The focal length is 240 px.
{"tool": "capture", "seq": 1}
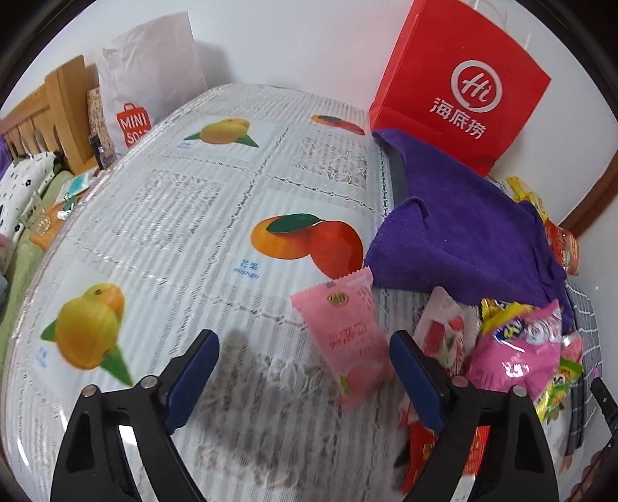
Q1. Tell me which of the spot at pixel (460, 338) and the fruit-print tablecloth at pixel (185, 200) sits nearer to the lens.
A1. The spot at pixel (460, 338).

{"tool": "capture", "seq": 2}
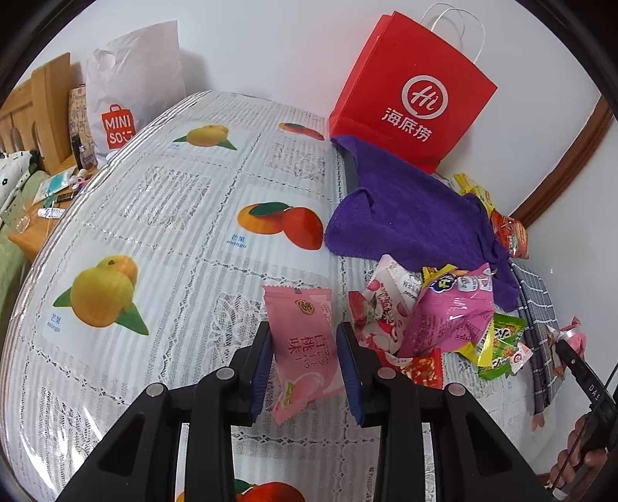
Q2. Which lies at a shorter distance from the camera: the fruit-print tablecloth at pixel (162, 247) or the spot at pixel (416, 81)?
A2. The fruit-print tablecloth at pixel (162, 247).

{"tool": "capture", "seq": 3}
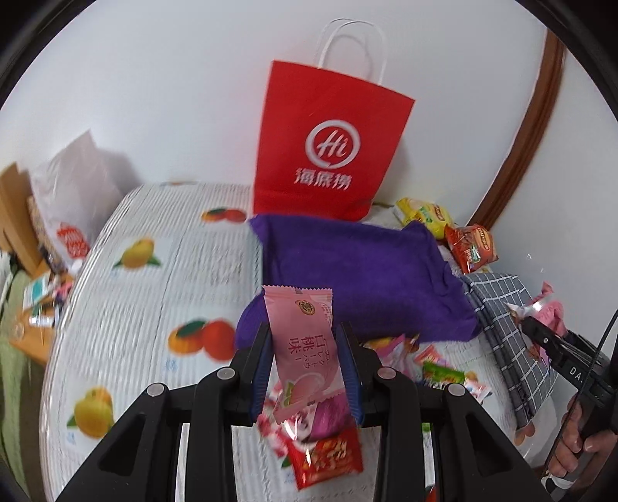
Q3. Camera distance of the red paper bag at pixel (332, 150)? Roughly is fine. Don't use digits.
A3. Thirty-three centimetres.

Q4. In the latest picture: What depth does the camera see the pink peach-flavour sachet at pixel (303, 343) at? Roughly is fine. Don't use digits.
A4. Eleven centimetres.

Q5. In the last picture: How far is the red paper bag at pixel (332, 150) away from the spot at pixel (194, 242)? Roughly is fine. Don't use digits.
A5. Twenty-six centimetres.

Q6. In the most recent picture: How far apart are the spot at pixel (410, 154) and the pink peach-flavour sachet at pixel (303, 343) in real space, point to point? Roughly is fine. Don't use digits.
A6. Fifty-three centimetres.

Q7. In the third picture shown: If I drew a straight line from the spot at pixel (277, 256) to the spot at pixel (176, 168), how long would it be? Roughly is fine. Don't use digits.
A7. Thirty-one centimetres.

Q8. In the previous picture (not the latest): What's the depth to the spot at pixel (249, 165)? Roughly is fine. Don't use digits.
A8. Twenty-five centimetres.

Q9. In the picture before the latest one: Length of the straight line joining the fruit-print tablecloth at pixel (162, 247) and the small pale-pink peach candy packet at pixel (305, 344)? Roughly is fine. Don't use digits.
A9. Fourteen centimetres.

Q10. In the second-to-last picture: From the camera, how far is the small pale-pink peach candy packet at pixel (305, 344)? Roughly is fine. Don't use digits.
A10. Eleven centimetres.

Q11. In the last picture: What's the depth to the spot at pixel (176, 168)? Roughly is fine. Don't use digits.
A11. Forty-two centimetres.

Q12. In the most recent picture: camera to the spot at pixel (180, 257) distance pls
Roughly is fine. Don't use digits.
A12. Thirty-one centimetres.

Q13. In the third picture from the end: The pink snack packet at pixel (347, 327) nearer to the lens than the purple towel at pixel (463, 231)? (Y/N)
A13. Y.

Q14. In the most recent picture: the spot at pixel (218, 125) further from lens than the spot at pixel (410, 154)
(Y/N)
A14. N.

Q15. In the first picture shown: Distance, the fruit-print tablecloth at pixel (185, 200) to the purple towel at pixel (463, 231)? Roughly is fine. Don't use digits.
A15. Twenty-eight centimetres.

